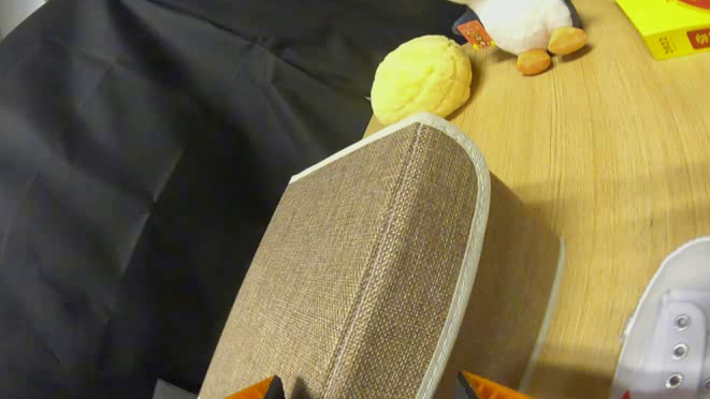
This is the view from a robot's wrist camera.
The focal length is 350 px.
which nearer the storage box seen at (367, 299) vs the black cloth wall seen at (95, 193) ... the storage box
